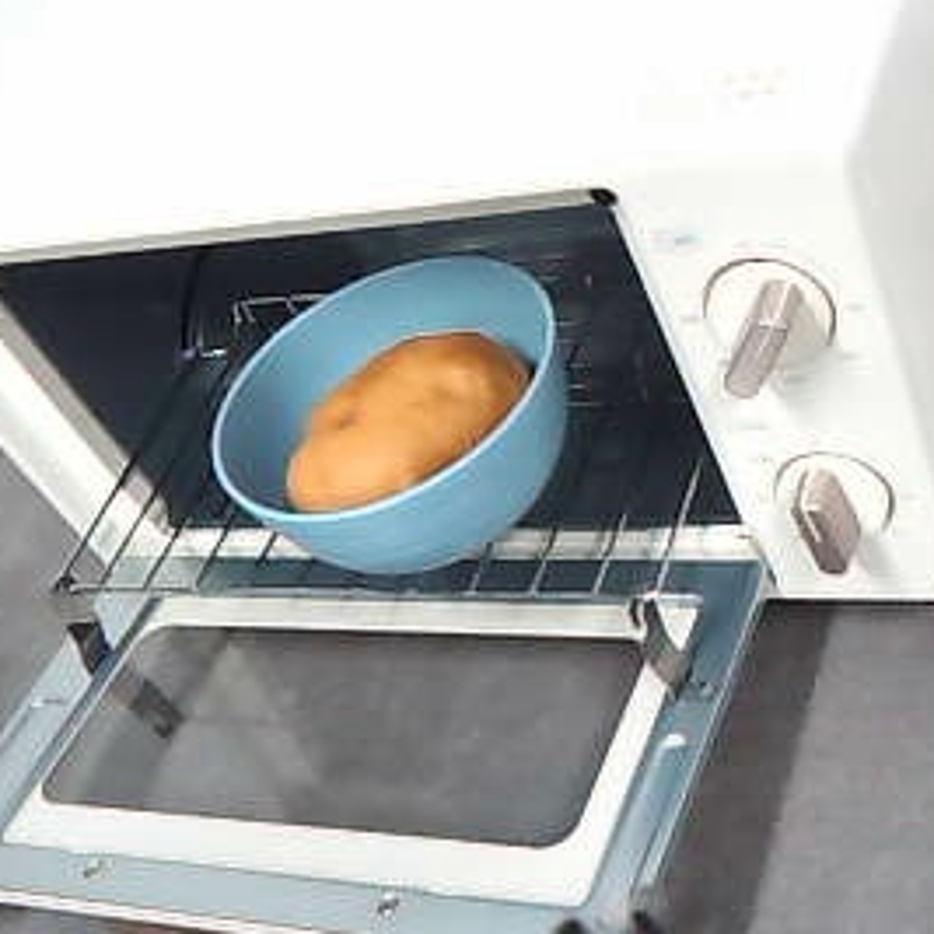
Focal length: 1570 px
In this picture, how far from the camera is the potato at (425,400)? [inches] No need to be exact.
~20 inches.
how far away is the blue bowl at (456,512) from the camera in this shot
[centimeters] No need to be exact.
~48 centimeters.
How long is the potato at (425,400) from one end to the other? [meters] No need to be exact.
~0.08 meters.
